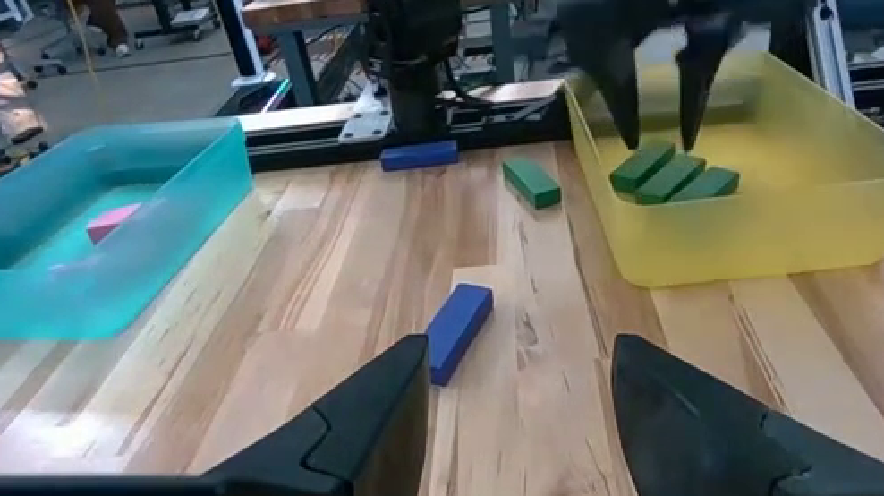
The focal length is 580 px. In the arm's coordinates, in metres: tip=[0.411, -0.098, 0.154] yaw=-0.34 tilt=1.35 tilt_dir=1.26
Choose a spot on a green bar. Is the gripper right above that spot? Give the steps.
Green bar: pixel (636, 178)
Going straight down, the gripper lands: below the picture
Gap right in the picture ≈ 0.103 m
Gap up in the picture ≈ 0.346 m
Picture right, in the arm's axes = (cos(yaw), sin(yaw)) = (cos(-0.34), sin(-0.34)) = (0.943, -0.333)
Picture up, in the arm's axes = (-sin(yaw), cos(yaw)) = (0.333, 0.943)
Move = gap right × picture right + gap up × picture up = 0.103 × (0.943, -0.333) + 0.346 × (0.333, 0.943) = (0.212, 0.292) m
New position = tip + move = (0.411, -0.098) + (0.212, 0.292) = (0.623, 0.194) m
Distance to move = √(0.212² + 0.292²) = 0.361 m
Lined up (within 0.02 m)? 0.361 ≥ 0.02, so no
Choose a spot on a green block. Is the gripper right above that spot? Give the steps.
Green block: pixel (525, 174)
Going straight down, the gripper lands: below the picture
Gap right in the picture ≈ 0.017 m
Gap up in the picture ≈ 0.384 m
Picture right, in the arm's axes = (cos(yaw), sin(yaw)) = (cos(-0.34), sin(-0.34)) = (0.943, -0.333)
Picture up, in the arm's axes = (-sin(yaw), cos(yaw)) = (0.333, 0.943)
Move = gap right × picture right + gap up × picture up = 0.017 × (0.943, -0.333) + 0.384 × (0.333, 0.943) = (0.144, 0.356) m
New position = tip + move = (0.411, -0.098) + (0.144, 0.356) = (0.555, 0.258) m
Distance to move = √(0.144² + 0.356²) = 0.384 m
Lined up (within 0.02 m)? 0.384 ≥ 0.02, so no
